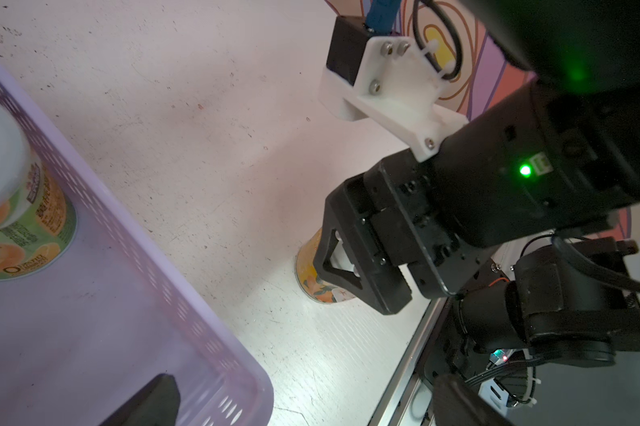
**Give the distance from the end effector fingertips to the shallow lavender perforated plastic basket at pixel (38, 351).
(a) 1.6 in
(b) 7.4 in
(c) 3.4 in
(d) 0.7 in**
b

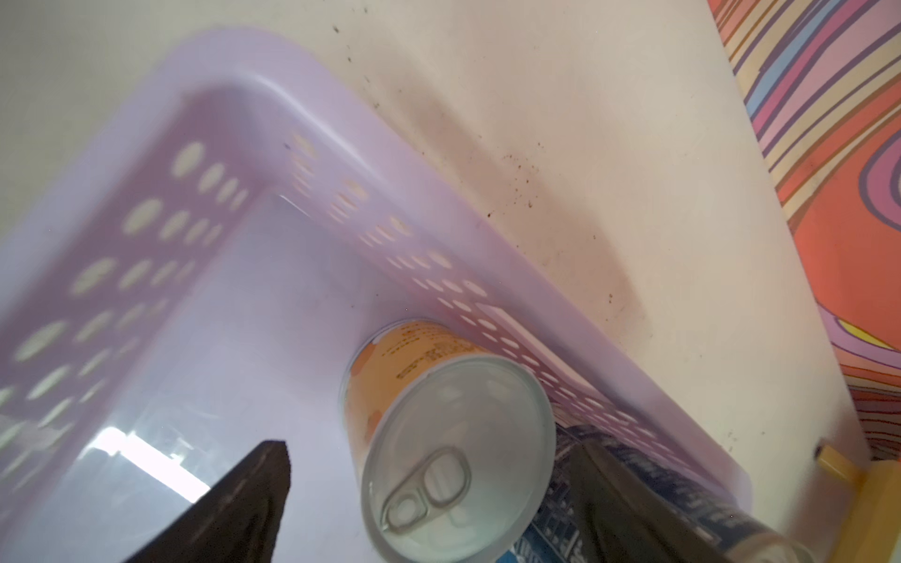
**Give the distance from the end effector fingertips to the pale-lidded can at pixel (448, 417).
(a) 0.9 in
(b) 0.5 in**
b

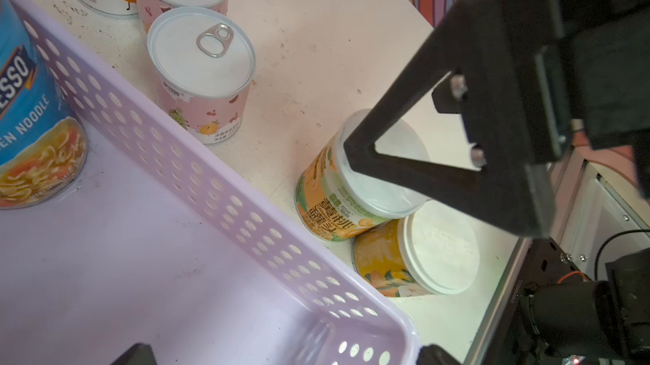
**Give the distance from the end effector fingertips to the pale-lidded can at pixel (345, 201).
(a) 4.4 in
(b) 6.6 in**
a

